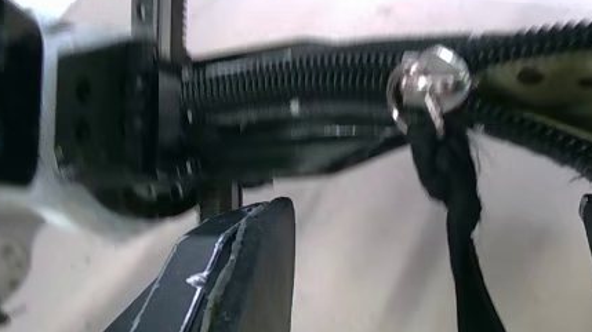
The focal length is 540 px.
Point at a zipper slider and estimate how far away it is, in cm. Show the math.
Position in the image: (429, 80)
Edges: (400, 129), (451, 51)
Size in pixels = √((451 - 400)² + (129 - 51)²) = 93 px
Actual size ≈ 1.6 cm
Depth = focal length · actual size / size in pixels = 540 · 1.6 / 93 = 9.3 cm
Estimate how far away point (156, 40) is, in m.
0.133
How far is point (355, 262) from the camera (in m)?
0.201
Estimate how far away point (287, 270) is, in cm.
9.2
